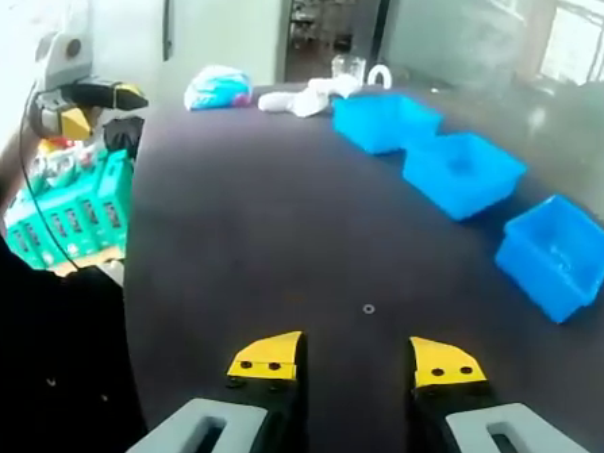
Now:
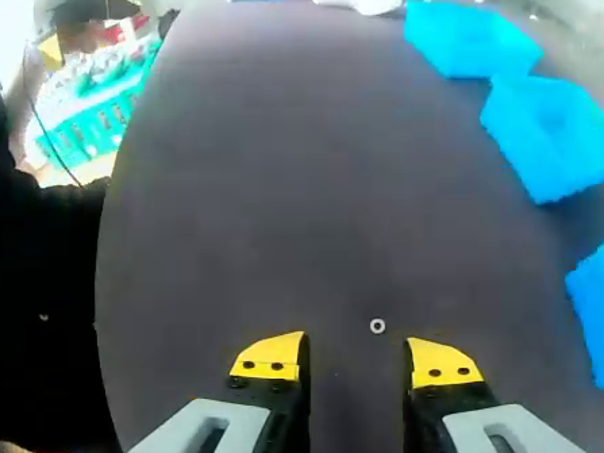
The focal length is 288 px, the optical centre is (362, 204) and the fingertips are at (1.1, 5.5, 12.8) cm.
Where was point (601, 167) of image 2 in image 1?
[500, 182]
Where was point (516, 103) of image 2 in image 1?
[428, 157]
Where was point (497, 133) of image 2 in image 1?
[417, 182]
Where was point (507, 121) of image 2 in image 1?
[422, 171]
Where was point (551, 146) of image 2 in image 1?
[459, 179]
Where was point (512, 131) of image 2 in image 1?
[428, 177]
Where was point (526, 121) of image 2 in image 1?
[437, 167]
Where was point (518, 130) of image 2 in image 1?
[432, 175]
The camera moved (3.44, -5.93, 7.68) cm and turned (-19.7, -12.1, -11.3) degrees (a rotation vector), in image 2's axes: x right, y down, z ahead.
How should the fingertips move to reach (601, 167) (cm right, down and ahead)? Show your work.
In image 1: (500, 182)
Lens distortion: too large to triangulate
Depth by eye ≈ 19.6 cm
Right of the camera ≈ 22.2 cm
Down from the camera ≈ -3.5 cm
Offset = (right, down, depth) − fingertips = (22.2, -3.5, 19.6) − (1.1, 5.5, 12.8) = (21.1, -9.0, 6.8) cm
Between the fingers? no
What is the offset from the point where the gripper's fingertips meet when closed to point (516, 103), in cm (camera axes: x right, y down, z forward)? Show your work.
In image 1: (428, 157)
Lens distortion: too large to triangulate
Depth by eye ≈ 20.9 cm
Right of the camera ≈ 13.1 cm
Down from the camera ≈ -8.6 cm
Offset = (right, down, depth) − fingertips = (13.1, -8.6, 20.9) − (1.1, 5.5, 12.8) = (12.0, -14.1, 8.1) cm
Between the fingers? no
